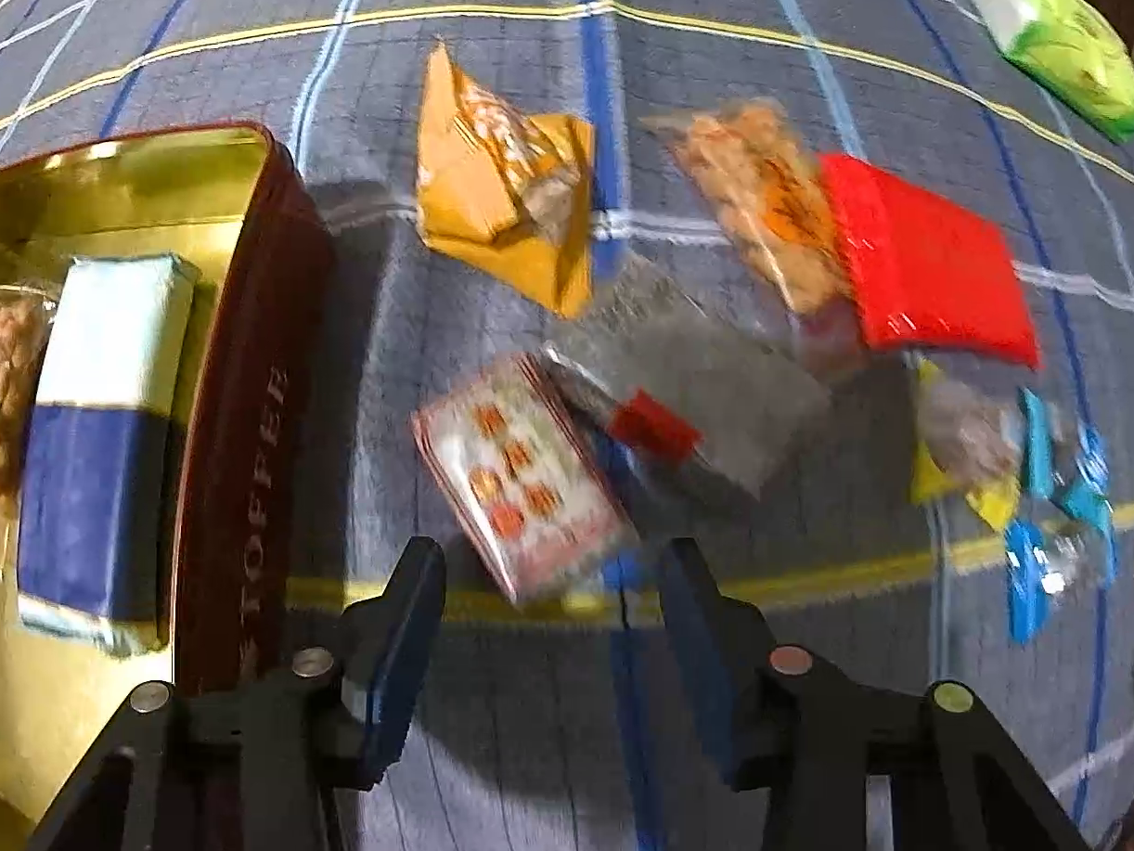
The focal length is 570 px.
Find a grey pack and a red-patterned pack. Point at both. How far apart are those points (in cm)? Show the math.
Grey pack: pixel (700, 397), depth ~ 12.7 cm
Red-patterned pack: pixel (532, 490), depth ~ 12.2 cm
Difference across the image ~ 4.3 cm
Depth difference = 12.7 - 12.2 = 0.5 cm
Total distance = sqrt(difference across the image**2 + depth difference**2) = sqrt(4.3**2 + 0.5**2) = 4.3 cm
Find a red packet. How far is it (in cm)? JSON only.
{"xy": [931, 266], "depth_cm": 14.6}
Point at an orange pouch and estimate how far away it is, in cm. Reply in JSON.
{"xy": [504, 184], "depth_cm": 13.4}
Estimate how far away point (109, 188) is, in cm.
13.1
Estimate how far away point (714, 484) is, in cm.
13.1
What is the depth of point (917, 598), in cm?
14.4
